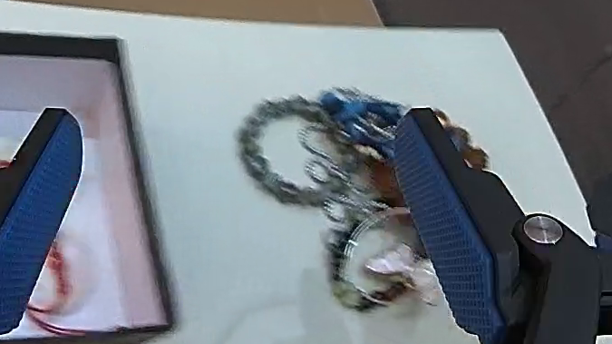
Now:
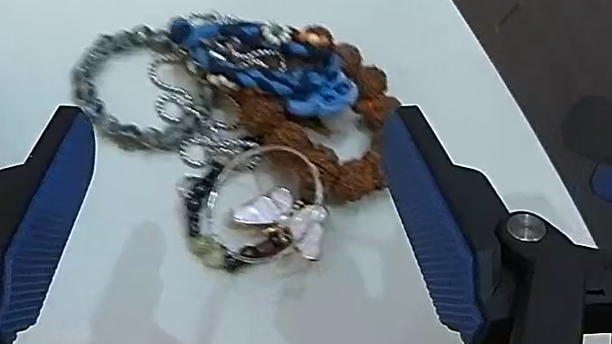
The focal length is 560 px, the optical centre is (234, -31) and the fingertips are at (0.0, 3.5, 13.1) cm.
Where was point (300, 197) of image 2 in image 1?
[417, 251]
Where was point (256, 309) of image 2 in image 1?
[381, 343]
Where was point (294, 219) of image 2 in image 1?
[415, 270]
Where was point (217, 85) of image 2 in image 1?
[361, 154]
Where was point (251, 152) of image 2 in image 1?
[383, 212]
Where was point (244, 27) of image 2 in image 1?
[384, 106]
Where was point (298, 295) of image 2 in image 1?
[415, 333]
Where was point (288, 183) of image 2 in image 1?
[408, 240]
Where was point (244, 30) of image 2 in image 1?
[384, 108]
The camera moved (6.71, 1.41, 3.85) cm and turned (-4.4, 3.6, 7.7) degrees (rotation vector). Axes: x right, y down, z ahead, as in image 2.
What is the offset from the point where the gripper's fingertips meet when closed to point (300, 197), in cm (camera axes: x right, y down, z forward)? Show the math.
Same point in image 1: (417, 251)
Lens distortion: too large to triangulate
Depth ≈ 22.5 cm
Right of the camera ≈ 2.8 cm
Down from the camera ≈ 9.8 cm
From the fingertips = (right, down, depth) − fingertips = (2.8, 9.8, 22.5) − (0.0, 3.5, 13.1) = (2.8, 6.3, 9.4) cm
Would closing now pinch that exact spot? no
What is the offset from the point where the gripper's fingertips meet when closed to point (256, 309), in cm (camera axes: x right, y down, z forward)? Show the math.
Same point in image 1: (381, 343)
Lens distortion: too large to triangulate
Depth ≈ 19.2 cm
Right of the camera ≈ 0.8 cm
Down from the camera ≈ 13.4 cm
From the fingertips = (right, down, depth) − fingertips = (0.8, 13.4, 19.2) − (0.0, 3.5, 13.1) = (0.8, 9.9, 6.1) cm
Would closing now pinch that exact spot? no
